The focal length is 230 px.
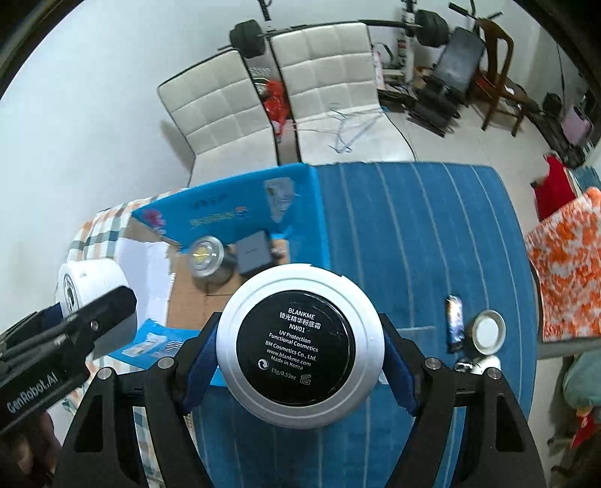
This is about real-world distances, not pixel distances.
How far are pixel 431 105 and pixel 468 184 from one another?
1.282 metres

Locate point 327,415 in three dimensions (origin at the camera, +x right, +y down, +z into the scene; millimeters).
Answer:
(12, 64, 76)

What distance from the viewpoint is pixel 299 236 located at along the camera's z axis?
1.054 feet

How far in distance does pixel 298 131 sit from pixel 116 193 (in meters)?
0.793

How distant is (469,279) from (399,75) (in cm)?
197.2

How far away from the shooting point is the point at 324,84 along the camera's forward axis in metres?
0.768

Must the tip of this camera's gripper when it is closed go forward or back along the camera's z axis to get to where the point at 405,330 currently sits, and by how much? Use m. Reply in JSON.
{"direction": "forward", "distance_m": 0.153}

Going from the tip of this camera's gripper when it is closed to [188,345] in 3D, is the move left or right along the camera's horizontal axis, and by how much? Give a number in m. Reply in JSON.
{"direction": "left", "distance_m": 0.045}

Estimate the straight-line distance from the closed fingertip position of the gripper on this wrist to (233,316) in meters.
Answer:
0.047

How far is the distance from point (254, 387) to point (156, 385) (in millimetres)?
41

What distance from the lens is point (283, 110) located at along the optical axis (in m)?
1.418

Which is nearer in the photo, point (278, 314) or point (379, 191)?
point (278, 314)

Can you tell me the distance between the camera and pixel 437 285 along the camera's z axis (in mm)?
291

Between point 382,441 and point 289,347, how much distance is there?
296mm

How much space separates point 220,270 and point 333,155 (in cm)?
64.4

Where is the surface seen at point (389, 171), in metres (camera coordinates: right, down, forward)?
(0.160, -0.147, 0.368)

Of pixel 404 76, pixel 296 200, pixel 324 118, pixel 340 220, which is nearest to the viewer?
pixel 296 200

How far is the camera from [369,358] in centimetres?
8.0

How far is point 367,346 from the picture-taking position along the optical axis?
0.081 m

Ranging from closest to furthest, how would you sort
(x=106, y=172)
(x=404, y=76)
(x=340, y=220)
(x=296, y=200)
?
(x=296, y=200)
(x=340, y=220)
(x=106, y=172)
(x=404, y=76)

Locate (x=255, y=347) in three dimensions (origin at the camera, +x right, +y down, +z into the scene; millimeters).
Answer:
(-17, 37, 87)

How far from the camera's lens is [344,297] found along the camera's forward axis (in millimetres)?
89

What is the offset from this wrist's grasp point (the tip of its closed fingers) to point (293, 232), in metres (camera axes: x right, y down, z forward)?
(-0.008, -0.069, 0.215)

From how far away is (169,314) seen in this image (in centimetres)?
36.0

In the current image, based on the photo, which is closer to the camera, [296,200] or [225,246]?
[296,200]

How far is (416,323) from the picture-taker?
0.925 feet
